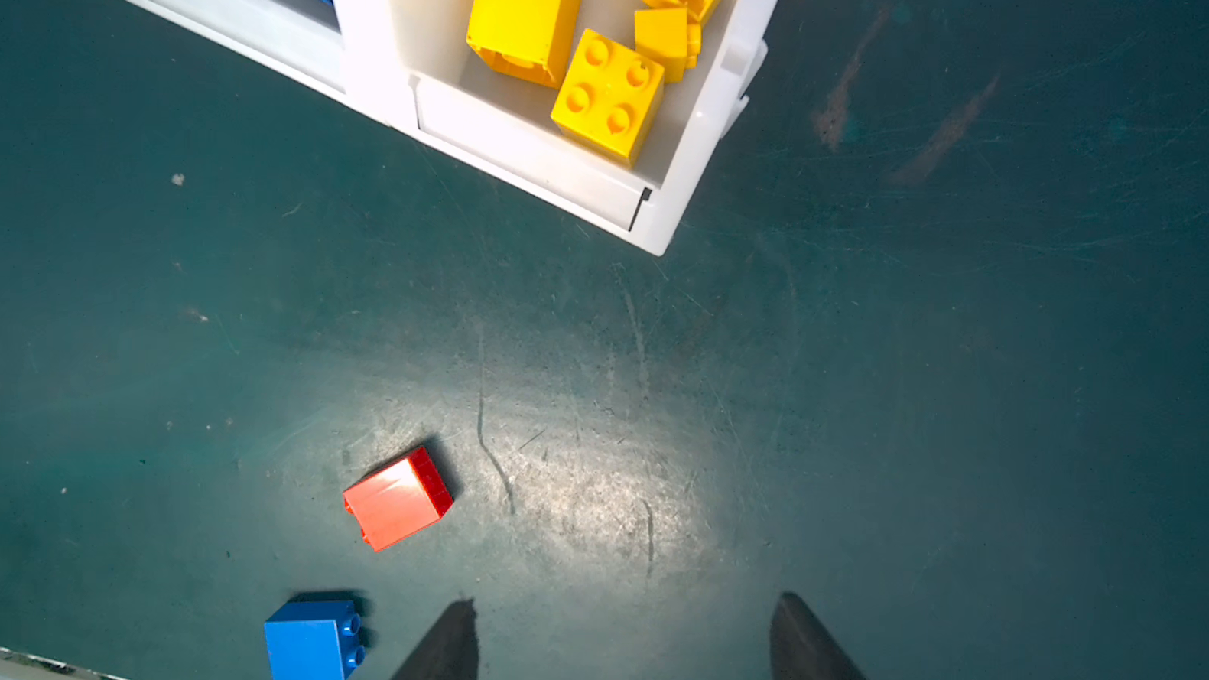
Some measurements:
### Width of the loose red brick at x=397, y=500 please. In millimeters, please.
~43 mm

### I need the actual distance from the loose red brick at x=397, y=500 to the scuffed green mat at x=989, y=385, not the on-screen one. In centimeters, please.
~27.6 cm

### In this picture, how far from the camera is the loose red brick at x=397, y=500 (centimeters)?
~24.3 cm

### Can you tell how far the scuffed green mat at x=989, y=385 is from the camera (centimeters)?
~23.1 cm

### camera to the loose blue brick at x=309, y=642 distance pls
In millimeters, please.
~253 mm

